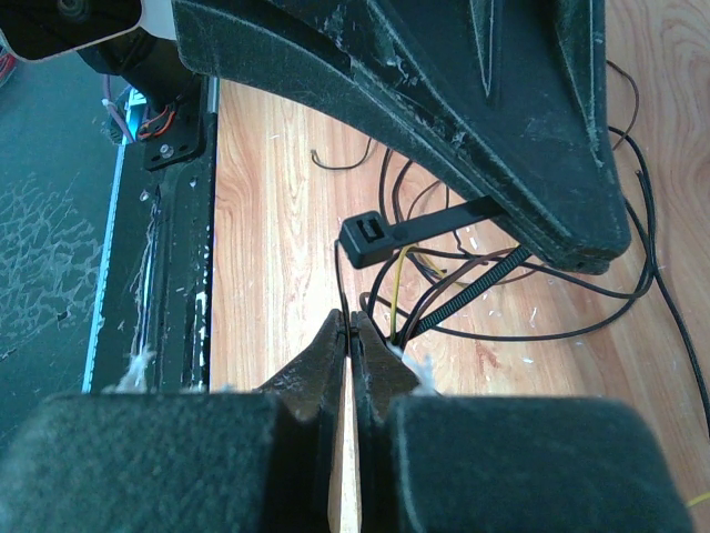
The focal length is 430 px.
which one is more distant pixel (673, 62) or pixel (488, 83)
Pixel (673, 62).
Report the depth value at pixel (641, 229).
Around 254 millimeters.
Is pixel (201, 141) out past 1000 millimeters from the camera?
No.
